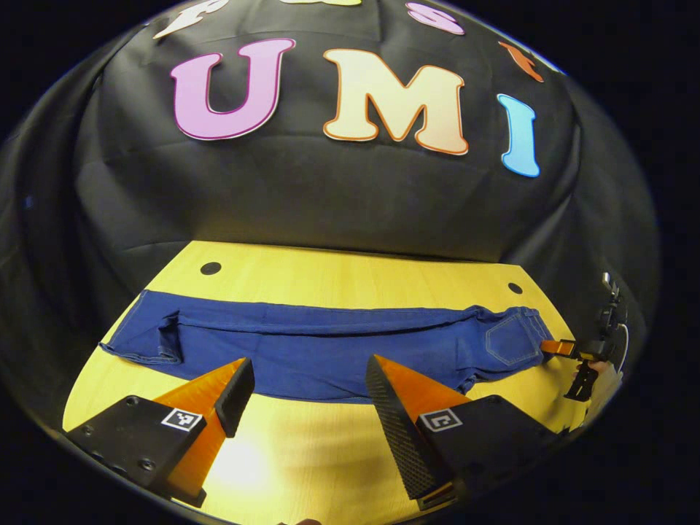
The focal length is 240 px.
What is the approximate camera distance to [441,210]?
0.53m

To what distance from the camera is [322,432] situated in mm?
223

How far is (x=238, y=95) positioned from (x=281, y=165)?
0.690 ft

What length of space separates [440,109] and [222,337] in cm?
67.7

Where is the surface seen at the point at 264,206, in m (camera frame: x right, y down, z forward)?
(-0.191, -0.146, 0.491)

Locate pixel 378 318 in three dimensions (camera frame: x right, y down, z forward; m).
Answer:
(0.054, 0.116, 0.417)

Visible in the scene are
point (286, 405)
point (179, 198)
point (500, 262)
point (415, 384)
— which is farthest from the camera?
point (500, 262)

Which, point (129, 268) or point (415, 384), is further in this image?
point (129, 268)

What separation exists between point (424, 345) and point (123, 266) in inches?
35.72

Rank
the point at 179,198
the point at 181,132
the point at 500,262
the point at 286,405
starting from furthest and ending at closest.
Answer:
the point at 500,262, the point at 179,198, the point at 181,132, the point at 286,405

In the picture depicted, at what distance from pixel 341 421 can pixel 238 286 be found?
1.182 ft

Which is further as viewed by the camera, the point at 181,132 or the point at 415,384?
the point at 181,132

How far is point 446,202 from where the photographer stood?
0.51 meters

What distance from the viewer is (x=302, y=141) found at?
40.3 cm

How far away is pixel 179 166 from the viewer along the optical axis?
0.40 metres

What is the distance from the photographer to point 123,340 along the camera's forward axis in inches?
9.76

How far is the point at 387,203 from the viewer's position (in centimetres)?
50.5

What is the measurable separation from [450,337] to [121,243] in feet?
3.05

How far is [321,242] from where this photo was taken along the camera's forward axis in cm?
56.2

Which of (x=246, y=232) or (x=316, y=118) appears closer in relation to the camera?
(x=316, y=118)

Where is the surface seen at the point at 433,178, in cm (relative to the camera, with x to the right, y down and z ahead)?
(19.5, -21.3, 47.5)

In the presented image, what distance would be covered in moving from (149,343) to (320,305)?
0.34 m

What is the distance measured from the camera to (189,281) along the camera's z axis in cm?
43.6
